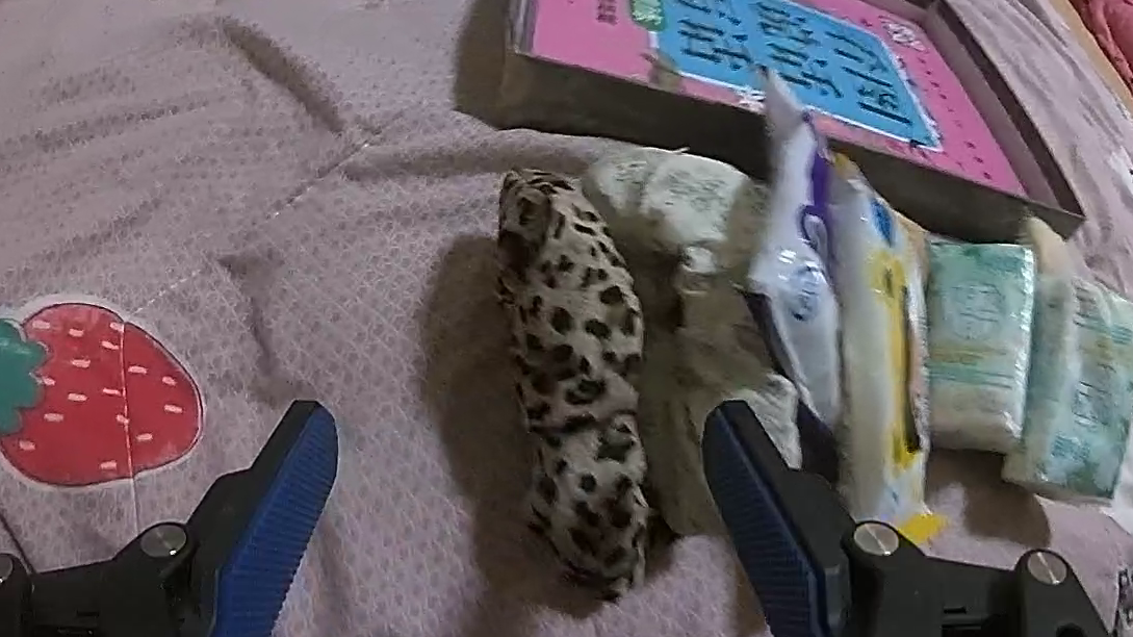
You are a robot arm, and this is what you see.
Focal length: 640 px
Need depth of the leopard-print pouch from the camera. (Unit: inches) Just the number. 5.5
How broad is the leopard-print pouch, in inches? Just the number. 1.1
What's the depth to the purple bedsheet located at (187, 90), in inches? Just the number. 8.0
